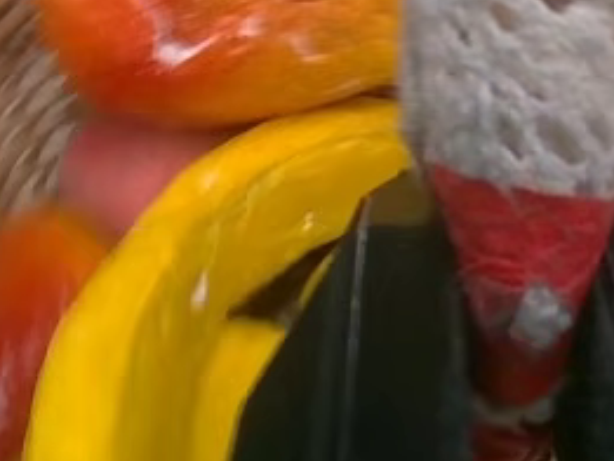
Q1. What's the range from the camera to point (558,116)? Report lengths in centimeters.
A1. About 6.1 cm.

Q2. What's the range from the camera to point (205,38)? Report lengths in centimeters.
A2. About 18.1 cm.

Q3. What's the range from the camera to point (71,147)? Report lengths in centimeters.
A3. About 21.7 cm.

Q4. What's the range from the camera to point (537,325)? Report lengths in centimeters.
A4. About 6.7 cm.

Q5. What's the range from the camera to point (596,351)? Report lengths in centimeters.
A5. About 6.5 cm.

